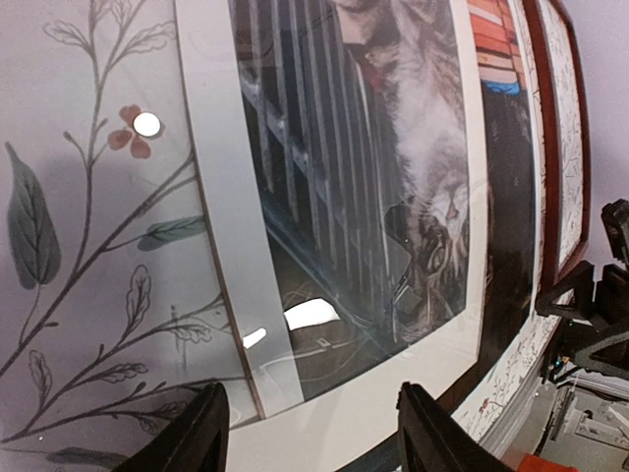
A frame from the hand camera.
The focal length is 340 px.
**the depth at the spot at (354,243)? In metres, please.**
Approximately 0.121 m.

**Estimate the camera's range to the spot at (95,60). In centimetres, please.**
Approximately 6.4 cm.

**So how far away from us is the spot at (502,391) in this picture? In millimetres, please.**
Approximately 278 mm.

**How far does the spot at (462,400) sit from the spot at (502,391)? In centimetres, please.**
Approximately 11.9 cm.

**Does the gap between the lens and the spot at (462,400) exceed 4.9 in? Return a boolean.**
True

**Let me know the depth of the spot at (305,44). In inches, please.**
Approximately 3.9 in.

